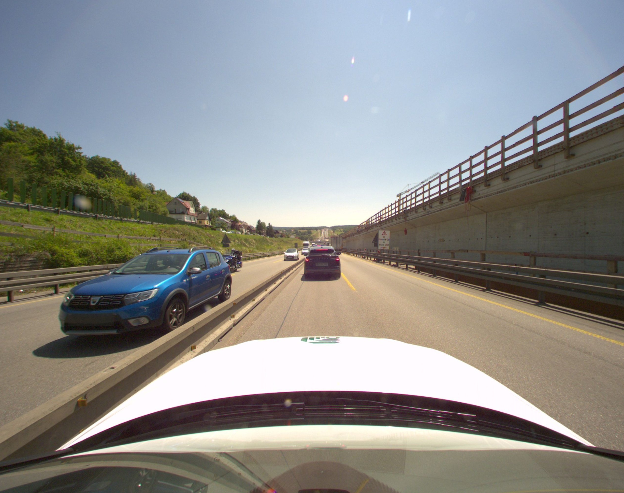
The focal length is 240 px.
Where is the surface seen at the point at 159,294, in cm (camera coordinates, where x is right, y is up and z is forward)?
(-297, -91, 468)

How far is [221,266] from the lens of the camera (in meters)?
6.87

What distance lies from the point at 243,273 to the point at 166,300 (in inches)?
419

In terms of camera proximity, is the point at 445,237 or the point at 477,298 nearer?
the point at 477,298

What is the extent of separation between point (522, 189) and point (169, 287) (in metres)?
13.0

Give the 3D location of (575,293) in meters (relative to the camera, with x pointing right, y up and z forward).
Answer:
(5.75, -1.01, 5.09)

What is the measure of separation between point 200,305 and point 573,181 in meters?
12.3

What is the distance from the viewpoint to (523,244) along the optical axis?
10807 mm

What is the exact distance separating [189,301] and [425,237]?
20.7 m

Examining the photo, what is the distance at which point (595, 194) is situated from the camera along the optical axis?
7.90 m

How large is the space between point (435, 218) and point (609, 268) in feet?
40.0

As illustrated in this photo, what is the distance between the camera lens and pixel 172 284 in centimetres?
491

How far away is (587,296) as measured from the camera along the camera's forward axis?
484 centimetres

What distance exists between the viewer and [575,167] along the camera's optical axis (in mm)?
7608

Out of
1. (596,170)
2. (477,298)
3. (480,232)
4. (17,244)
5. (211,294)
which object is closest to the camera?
(211,294)

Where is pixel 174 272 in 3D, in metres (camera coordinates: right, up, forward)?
(-3.07, -0.57, 5.39)

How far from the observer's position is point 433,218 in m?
18.4

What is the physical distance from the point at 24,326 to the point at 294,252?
86.0 feet

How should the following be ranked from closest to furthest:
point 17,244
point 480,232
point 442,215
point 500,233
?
point 17,244
point 500,233
point 480,232
point 442,215

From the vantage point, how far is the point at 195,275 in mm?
5436

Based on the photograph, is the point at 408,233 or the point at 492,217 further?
the point at 408,233

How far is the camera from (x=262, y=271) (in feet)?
52.4
